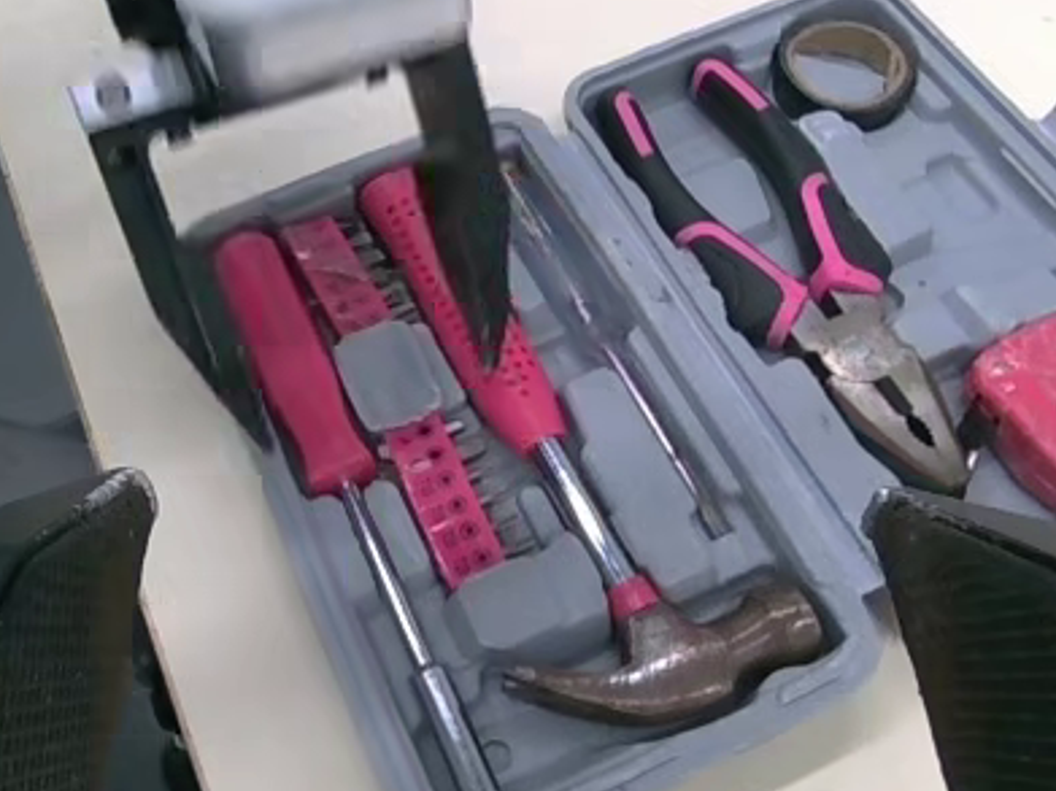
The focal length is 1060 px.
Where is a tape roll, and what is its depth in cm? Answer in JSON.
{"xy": [881, 52], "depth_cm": 33.2}
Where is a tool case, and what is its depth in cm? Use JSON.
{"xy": [1003, 214], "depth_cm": 30.1}
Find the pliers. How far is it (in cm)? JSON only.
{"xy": [827, 317], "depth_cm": 29.3}
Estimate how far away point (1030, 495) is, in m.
0.268
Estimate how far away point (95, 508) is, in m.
0.090
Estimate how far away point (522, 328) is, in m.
0.300
